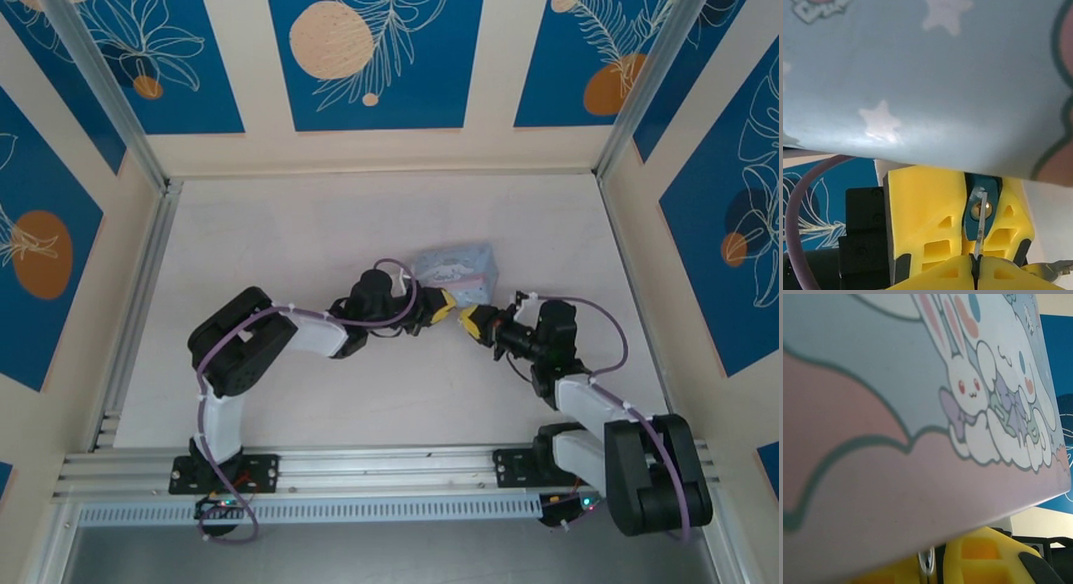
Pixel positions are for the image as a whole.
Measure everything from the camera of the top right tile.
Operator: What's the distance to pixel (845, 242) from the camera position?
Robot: 0.172 m
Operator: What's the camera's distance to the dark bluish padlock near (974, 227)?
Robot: 0.115 m
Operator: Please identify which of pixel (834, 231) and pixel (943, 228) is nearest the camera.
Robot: pixel (943, 228)
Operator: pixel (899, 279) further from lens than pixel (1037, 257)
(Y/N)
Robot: N
